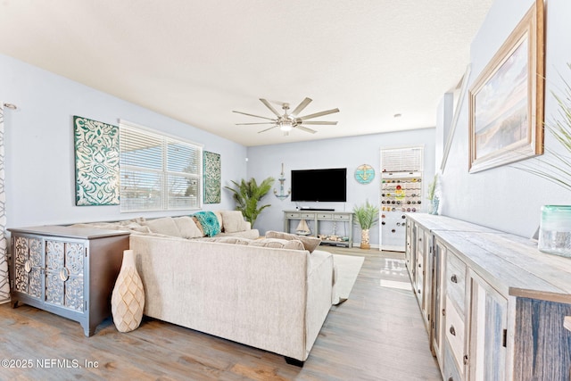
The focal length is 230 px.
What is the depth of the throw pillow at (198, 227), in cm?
426.2
